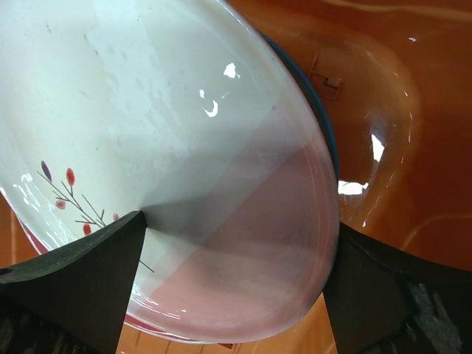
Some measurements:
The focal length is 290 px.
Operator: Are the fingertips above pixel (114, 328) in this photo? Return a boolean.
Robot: True
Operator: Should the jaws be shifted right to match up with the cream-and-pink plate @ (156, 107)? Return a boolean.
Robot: False
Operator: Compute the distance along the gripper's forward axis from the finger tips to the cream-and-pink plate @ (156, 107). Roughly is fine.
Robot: Roughly 2 centimeters
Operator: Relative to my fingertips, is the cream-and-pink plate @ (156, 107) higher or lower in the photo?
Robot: Higher
